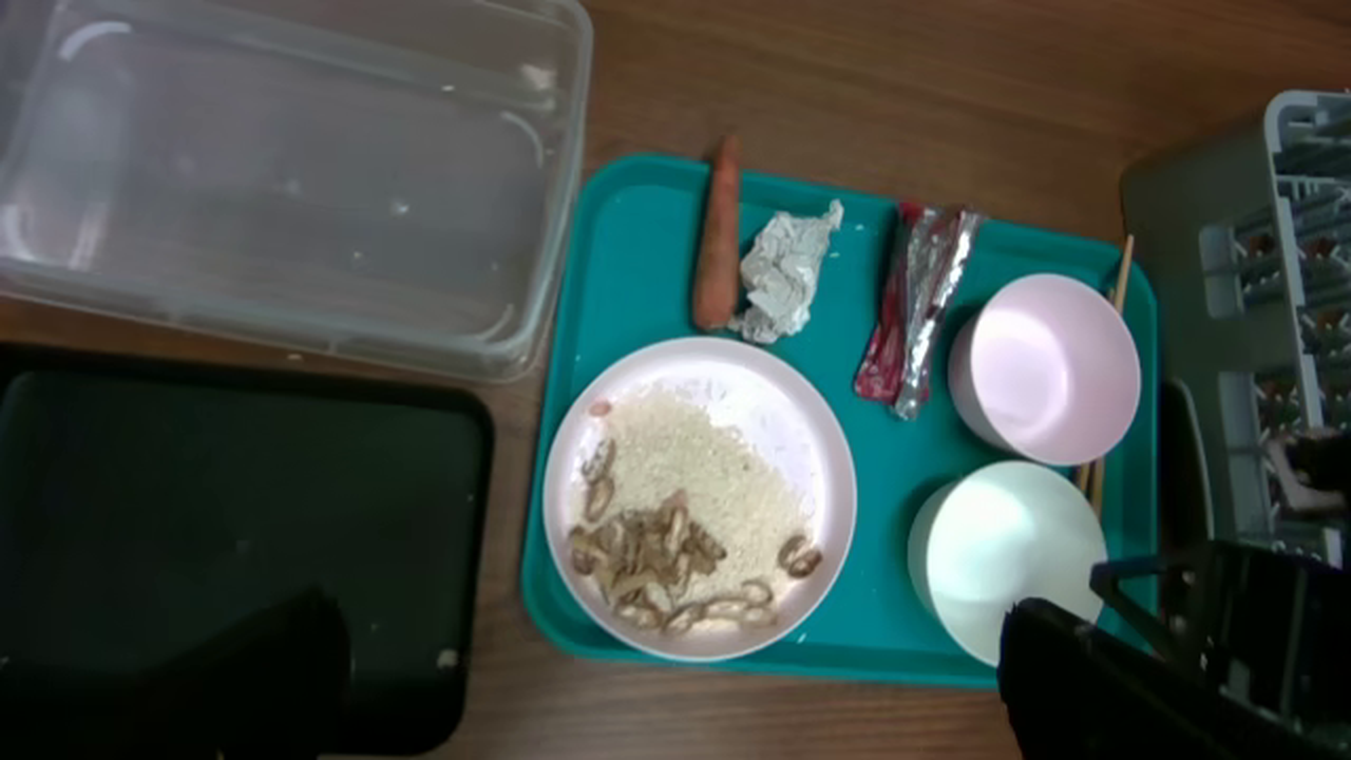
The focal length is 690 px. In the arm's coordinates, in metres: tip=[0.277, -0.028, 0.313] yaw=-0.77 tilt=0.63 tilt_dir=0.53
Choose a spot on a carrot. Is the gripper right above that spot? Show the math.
Carrot: at (720, 256)
Spot straight below the gripper: (569, 517)
Gap right in the image ~ 0.083 m
Gap up in the image ~ 0.156 m
Image right, in the arm's axes = (cos(yaw), sin(yaw)) = (cos(-0.77), sin(-0.77)) = (0.718, -0.696)
Image up, in the arm's axes = (-sin(yaw), cos(yaw)) = (0.696, 0.718)
Move = gap right * image right + gap up * image up = 0.083 * (0.718, -0.696) + 0.156 * (0.696, 0.718) = (0.168, 0.054) m
Target = tip + move = (0.277, -0.028) + (0.168, 0.054) = (0.445, 0.026) m
Distance to move = sqrt(0.168**2 + 0.054**2) = 0.176 m
Lined up (within 0.02 m)? 0.176 >= 0.02, so no
